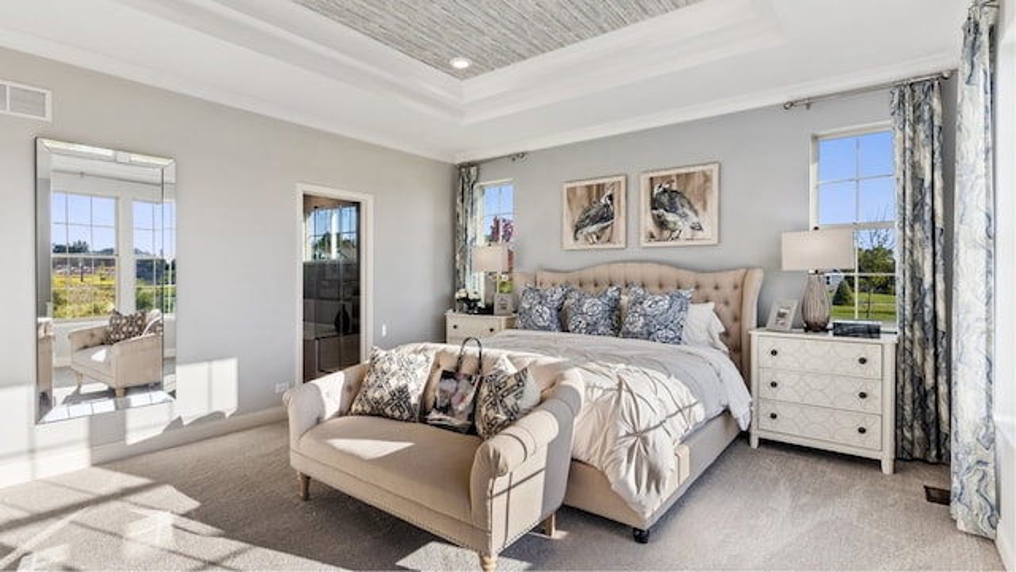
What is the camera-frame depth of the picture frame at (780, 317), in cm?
377.1
